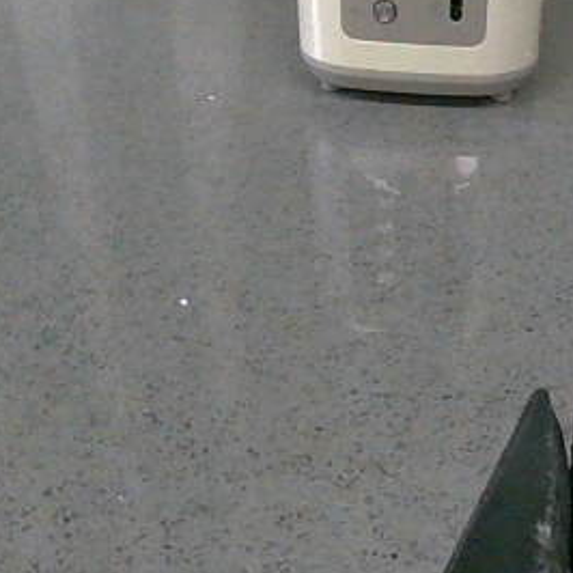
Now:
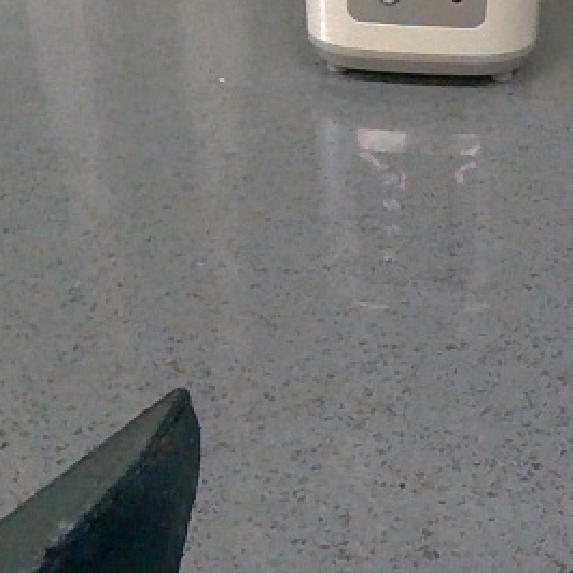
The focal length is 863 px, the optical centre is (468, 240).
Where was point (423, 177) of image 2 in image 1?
[419, 206]
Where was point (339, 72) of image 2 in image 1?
[333, 91]
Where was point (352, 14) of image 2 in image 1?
[346, 31]
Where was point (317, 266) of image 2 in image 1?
[307, 304]
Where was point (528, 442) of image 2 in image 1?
hidden
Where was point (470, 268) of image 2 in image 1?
[468, 307]
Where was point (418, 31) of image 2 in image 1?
[415, 49]
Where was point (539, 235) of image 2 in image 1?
[540, 271]
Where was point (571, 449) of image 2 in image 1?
out of view
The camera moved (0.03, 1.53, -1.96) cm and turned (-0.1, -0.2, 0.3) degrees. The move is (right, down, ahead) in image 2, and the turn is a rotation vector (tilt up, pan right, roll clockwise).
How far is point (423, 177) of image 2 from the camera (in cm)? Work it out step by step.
Same point in image 1: (419, 206)
Lens distortion: small
With the camera's turn undone = (419, 206) rotated by (0.1, 0.2, -0.3) degrees = (422, 205)
Disparity in y = 205 − 177 = 28 px
Pixels from centre = 205 − 240 = -35 px
Depth = (focal length × move down − pixels from centre × move ahead) / disparity = (863 × 1.53 − (-35) × (-1.96)) / 28 = (1320.39 − 68.6) / 28 = 1251.79 / 28 = 44.7 cm
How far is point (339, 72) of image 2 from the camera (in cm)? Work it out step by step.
Same point in image 1: (333, 91)
Lens distortion: small
With the camera's turn undone = (333, 91) rotated by (0.1, 0.2, -0.3) degrees = (335, 90)
Disparity in y = 90 − 72 = 18 px
Pixels from centre = 90 − 240 = -150 px
Depth = (focal length × move down − pixels from centre × move ahead) / disparity = (863 × 1.53 − (-150) × (-1.96)) / 18 = (1320.39 − 294) / 18 = 1026.39 / 18 = 57.0 cm
